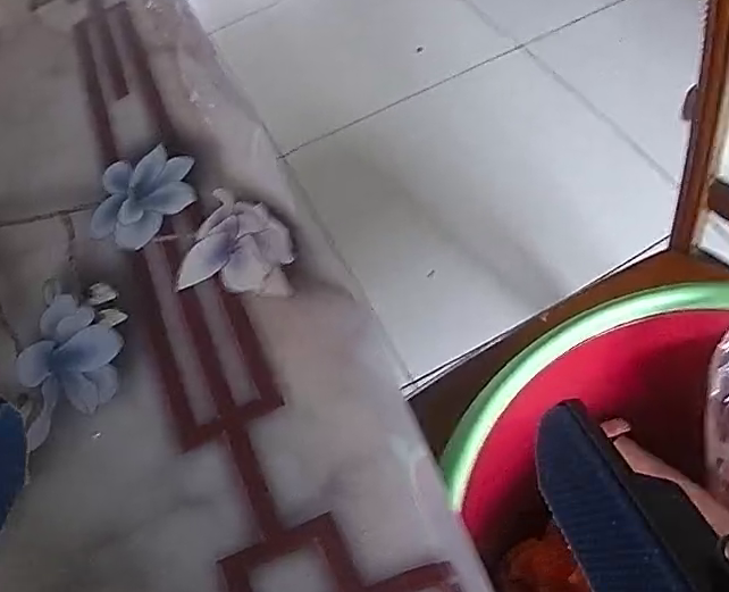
Check whether the distance from the camera to the point at (x=221, y=560) is below 3 inches.
no
Which is farther out, the point at (x=237, y=246) or the point at (x=10, y=441)?
the point at (x=237, y=246)
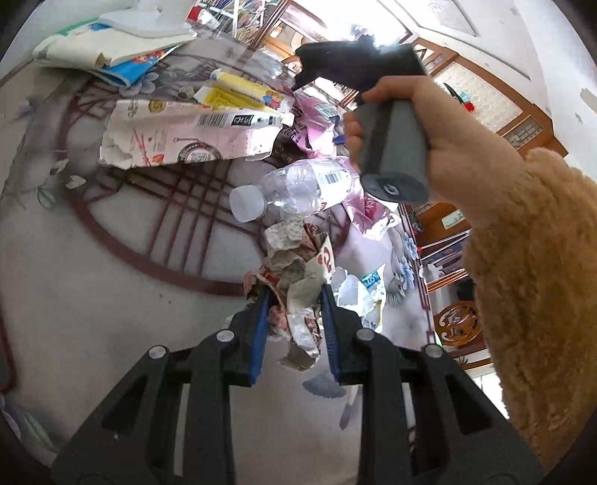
Check whether the distance from the camera to the point at (x=393, y=97) is below 2.6 inches.
no
Which is farther out, the point at (x=102, y=184) or the point at (x=255, y=104)?
the point at (x=255, y=104)
